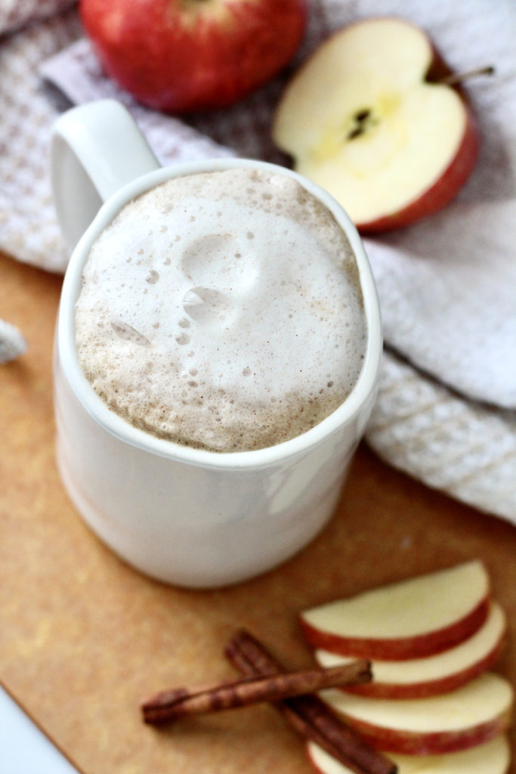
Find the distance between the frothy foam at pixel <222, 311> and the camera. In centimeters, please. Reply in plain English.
It's 31.4 cm away.
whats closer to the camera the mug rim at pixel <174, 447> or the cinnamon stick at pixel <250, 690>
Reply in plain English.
It looks like the mug rim is nearer.
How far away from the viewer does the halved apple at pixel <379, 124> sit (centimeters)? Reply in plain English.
Roughly 43.4 cm from the viewpoint.
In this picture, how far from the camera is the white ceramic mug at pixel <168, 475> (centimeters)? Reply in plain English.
It's 31.0 cm away.
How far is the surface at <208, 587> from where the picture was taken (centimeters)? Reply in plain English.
Roughly 39.3 cm.
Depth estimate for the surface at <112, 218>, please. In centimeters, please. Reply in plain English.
About 32.2 cm from the camera.
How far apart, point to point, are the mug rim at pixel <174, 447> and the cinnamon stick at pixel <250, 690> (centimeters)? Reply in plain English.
Estimated: 10.9 cm.
